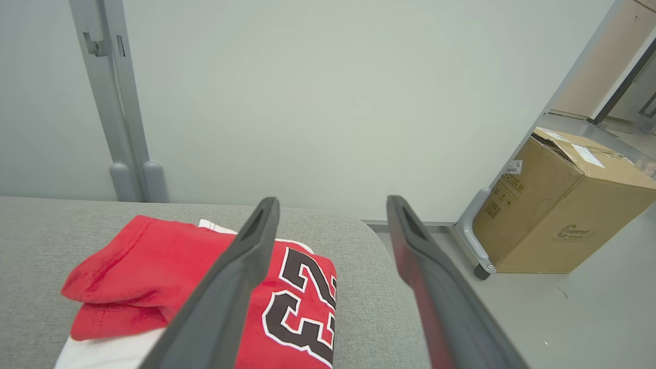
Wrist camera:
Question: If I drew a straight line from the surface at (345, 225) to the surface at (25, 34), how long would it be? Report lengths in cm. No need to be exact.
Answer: About 59 centimetres

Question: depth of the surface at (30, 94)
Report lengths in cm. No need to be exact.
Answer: About 45 centimetres

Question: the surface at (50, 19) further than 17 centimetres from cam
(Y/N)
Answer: Y

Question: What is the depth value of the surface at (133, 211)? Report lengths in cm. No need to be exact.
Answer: About 29 centimetres

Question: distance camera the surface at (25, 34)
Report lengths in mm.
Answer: About 394 millimetres

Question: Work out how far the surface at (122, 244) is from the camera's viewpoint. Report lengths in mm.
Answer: About 196 millimetres

